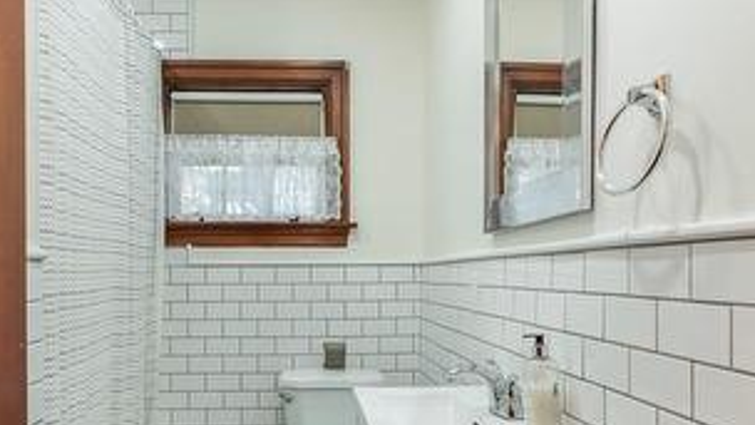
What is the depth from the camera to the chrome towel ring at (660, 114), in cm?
101.7
